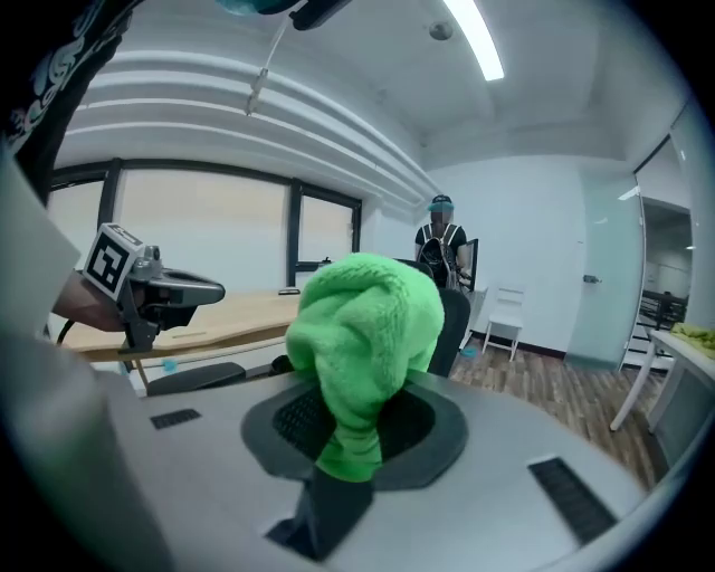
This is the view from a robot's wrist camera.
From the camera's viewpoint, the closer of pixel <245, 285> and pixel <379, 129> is pixel <245, 285>.
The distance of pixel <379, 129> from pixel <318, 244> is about 1.7 metres.
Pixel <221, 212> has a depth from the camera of 1.2 metres.
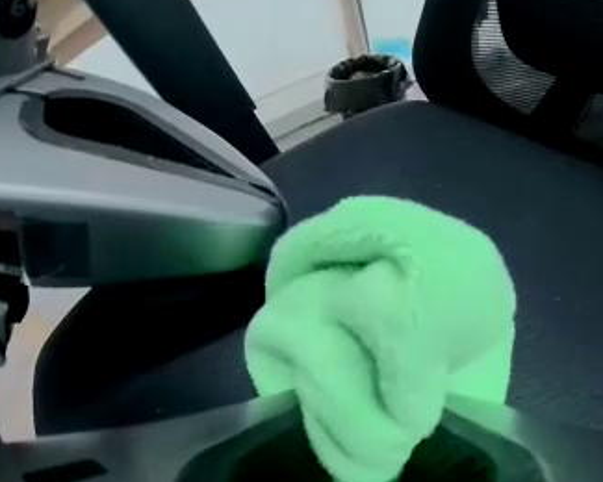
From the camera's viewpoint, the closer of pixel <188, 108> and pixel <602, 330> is pixel <602, 330>.
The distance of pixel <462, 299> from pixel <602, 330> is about 0.1 metres.
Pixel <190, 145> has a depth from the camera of 0.1 metres.
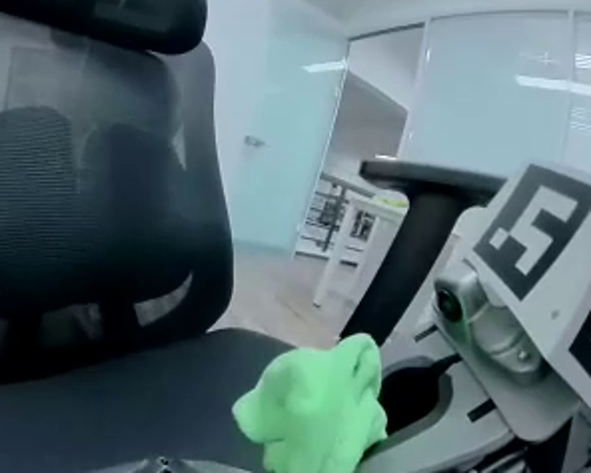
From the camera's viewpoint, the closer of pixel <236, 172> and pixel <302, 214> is pixel <236, 172>.
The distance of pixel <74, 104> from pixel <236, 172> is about 2.6 metres.
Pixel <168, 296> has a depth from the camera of 0.4 metres.
